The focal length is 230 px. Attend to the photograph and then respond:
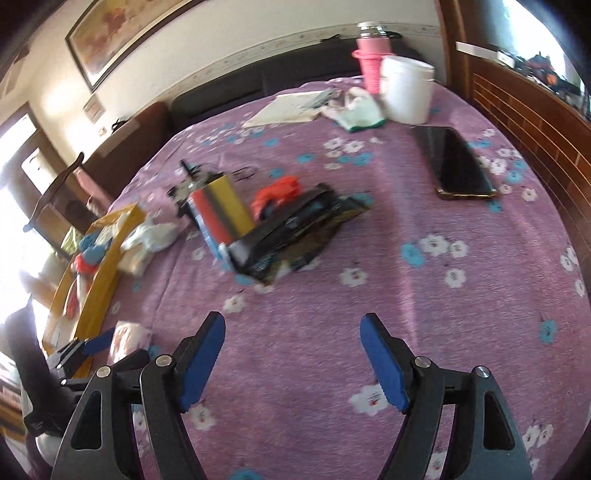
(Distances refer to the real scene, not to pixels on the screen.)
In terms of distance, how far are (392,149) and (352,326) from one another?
0.755 feet

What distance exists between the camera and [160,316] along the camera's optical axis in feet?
0.699

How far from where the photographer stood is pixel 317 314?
168 mm

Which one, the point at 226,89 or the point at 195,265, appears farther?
the point at 226,89

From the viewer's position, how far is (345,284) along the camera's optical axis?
17.6cm

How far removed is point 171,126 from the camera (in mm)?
1479

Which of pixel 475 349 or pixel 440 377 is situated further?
pixel 475 349

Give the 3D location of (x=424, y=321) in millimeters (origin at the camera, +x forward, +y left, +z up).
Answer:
(138, -95, -48)

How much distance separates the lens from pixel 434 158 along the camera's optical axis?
21.9cm

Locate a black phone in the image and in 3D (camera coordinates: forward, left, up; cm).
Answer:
[454, 166], at (20.3, -19.3, 10.6)

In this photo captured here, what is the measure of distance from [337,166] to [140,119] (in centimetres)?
180.4

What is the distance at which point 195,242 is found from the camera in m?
0.265

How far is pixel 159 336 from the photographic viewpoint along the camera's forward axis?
0.651 ft

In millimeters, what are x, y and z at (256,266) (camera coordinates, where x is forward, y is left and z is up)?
(173, 27, -9)

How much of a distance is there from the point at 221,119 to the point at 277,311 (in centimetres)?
64.4

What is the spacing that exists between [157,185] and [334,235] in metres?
0.430

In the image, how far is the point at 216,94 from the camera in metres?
1.244
